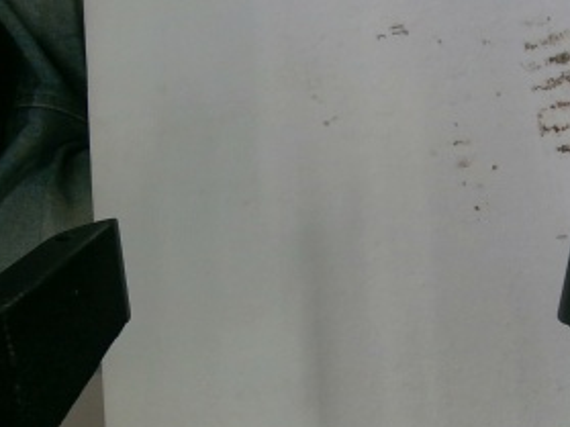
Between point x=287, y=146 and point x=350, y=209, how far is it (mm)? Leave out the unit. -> 44
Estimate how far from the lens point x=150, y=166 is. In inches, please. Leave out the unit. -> 8.8
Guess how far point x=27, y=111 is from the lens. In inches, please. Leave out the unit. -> 13.5
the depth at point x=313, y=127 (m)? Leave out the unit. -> 0.219
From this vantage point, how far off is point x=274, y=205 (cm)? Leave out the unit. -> 21.7
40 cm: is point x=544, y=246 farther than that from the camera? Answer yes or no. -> No.
